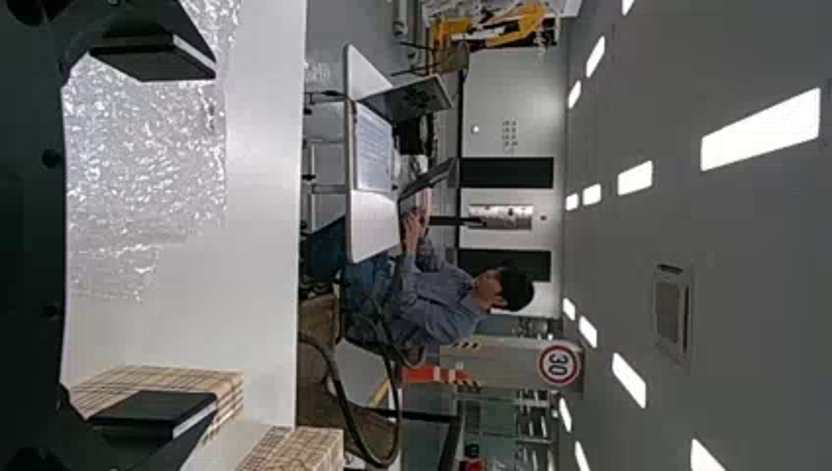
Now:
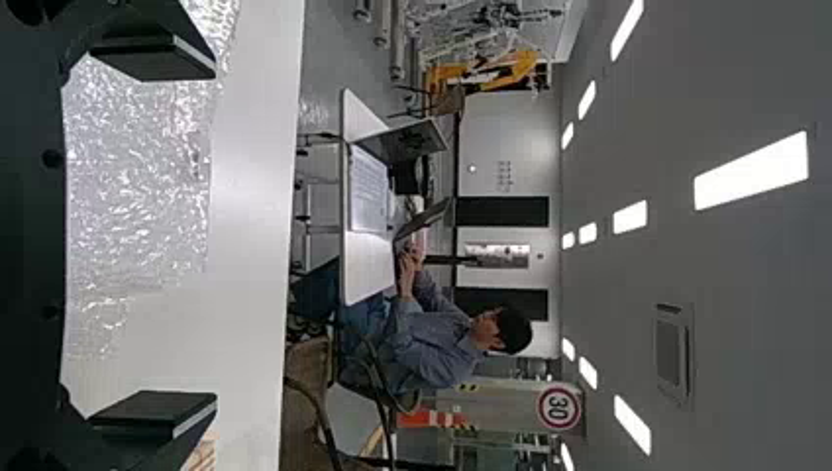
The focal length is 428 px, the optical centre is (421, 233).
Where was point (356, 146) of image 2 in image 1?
[360, 104]
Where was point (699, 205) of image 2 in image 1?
[705, 165]
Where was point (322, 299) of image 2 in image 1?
[329, 257]
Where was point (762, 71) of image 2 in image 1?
[780, 24]
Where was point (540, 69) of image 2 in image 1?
[548, 24]
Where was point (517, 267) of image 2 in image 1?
[520, 229]
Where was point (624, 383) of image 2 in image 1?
[623, 341]
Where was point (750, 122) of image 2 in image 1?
[763, 79]
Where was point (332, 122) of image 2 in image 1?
[336, 80]
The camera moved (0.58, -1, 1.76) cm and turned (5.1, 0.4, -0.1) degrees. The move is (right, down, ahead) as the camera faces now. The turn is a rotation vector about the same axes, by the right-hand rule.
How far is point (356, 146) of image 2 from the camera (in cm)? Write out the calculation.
Same point in image 1: (360, 104)
Lens distortion: small
With the camera's turn undone = (360, 104) rotated by (-5.1, -0.4, 0.1) degrees = (359, 144)
Parallax in x = 359 - 356 = 3 px, too small to triangulate
Estimated depth: about 119.5 cm
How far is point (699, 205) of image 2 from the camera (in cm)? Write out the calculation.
Same point in image 1: (705, 165)
Lens distortion: small
With the camera's turn undone = (705, 165) rotated by (-5.1, -0.4, 0.1) degrees = (698, 204)
Parallax in x = 698 - 699 = -1 px, too small to triangulate
Estimated depth: about 320.6 cm
